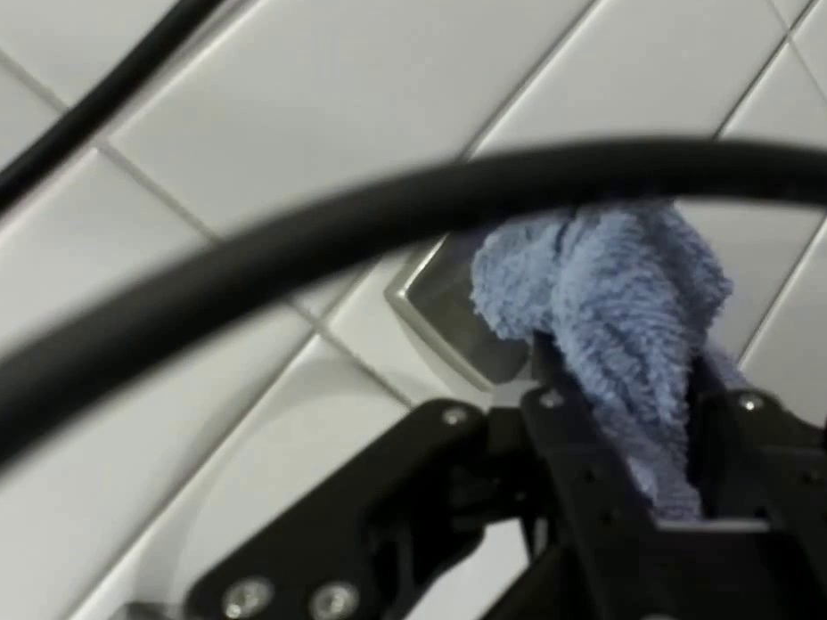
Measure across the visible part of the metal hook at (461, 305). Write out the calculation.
Physical span ~ 5.0 cm
Endpoints: (426, 260), (515, 376)
Apparent span = sqrt((515 - 426)**2 + (376 - 260)**2) = 146 px
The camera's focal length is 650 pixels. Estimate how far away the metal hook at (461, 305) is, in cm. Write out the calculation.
Depth = focal length * physical span / apparent span = 650 * 5.0 / 146 = 22.3 cm
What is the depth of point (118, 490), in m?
0.185
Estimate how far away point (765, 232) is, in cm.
30.3
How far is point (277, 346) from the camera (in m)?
0.205
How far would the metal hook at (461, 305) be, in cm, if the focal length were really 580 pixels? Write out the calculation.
Depth = focal length * physical span / apparent span = 580 * 5.0 / 146 = 19.9 cm
